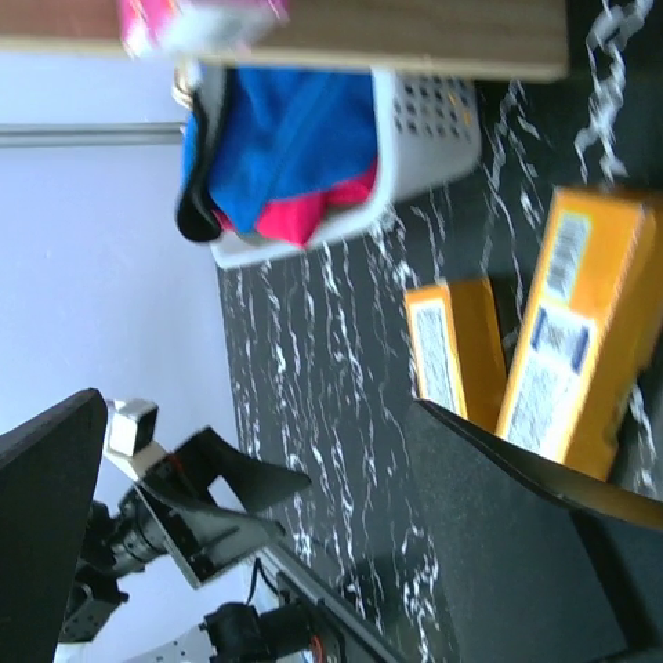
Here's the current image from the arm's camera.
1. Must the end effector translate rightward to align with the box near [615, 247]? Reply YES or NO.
YES.
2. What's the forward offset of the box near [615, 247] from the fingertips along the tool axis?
108 millimetres.
